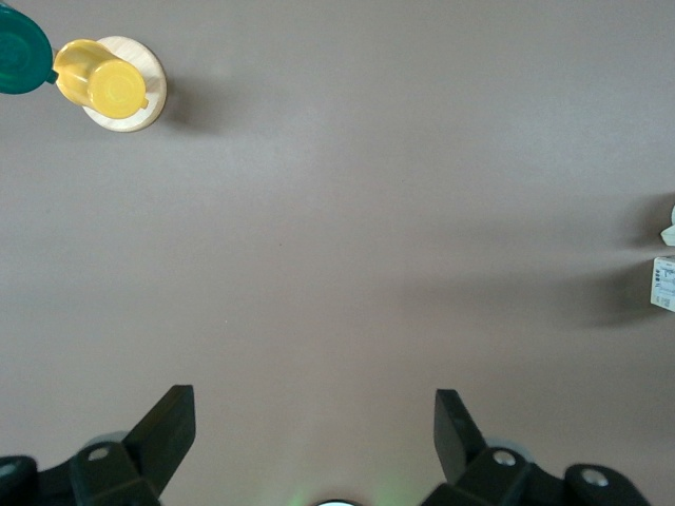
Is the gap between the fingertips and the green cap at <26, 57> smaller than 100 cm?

Yep.

